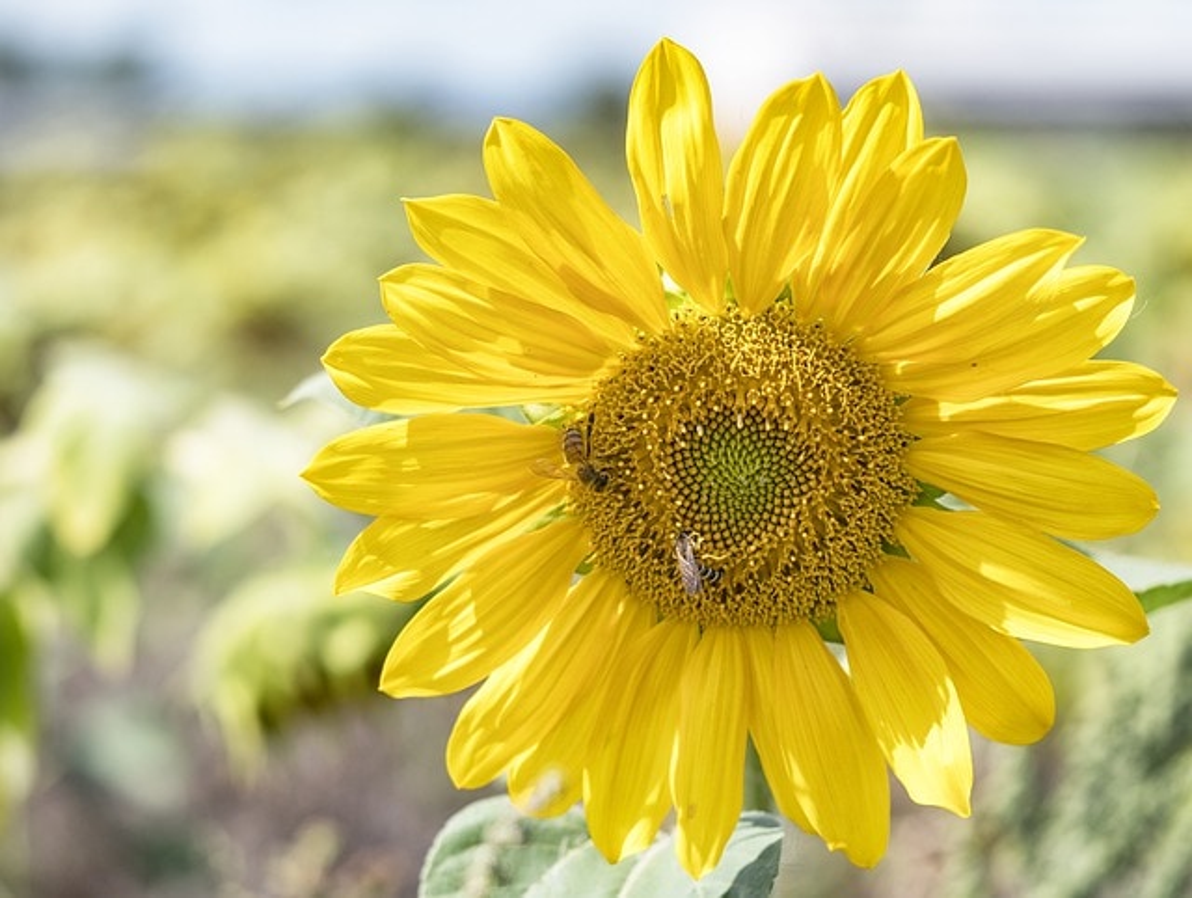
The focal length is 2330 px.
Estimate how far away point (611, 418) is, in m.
0.506
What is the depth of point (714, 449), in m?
0.513
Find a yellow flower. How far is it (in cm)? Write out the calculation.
Pixel: (738, 466)
Opposite edges: (321, 489), (1163, 414)
Size in pixels = √((1163 - 321)² + (489 - 414)²) = 845 px
Actual size ≈ 17.5 cm
Distance from the camera = focal length · actual size / size in pixels = 2330 · 17.5 / 845 = 48.3 cm
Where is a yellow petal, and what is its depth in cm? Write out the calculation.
Pixel: (1058, 407)
Opposite edges: (902, 420), (1174, 397)
Size in pixels = √((1174 - 902)² + (420 - 397)²) = 273 px
Actual size ≈ 5.5 cm
Distance from the camera = focal length · actual size / size in pixels = 2330 · 5.5 / 273 = 46.9 cm
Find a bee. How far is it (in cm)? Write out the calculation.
Pixel: (576, 459)
Opposite edges: (574, 425), (582, 483)
Size in pixels = √((582 - 574)² + (483 - 425)²) = 59 px
Actual size ≈ 1.2 cm
Distance from the camera = focal length · actual size / size in pixels = 2330 · 1.2 / 59 = 47.4 cm
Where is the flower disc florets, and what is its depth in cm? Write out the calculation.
Pixel: (744, 468)
Opposite edges: (572, 490), (904, 449)
Size in pixels = √((904 - 572)² + (490 - 449)²) = 335 px
Actual size ≈ 7.3 cm
Distance from the camera = focal length · actual size / size in pixels = 2330 · 7.3 / 335 = 50.8 cm
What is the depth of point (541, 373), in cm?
49.5
